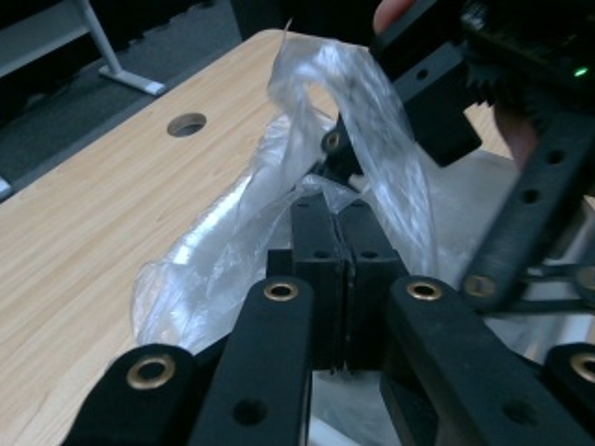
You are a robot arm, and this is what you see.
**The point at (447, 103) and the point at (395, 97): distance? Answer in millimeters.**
It's about 17mm.

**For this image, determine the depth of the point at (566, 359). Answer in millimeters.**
It's about 59mm away.

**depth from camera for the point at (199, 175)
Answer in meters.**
Close to 0.423m.

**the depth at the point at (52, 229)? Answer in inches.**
Approximately 15.7in.

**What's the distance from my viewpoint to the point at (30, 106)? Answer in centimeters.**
193.1cm or so.

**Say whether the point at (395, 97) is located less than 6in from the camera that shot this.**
Yes

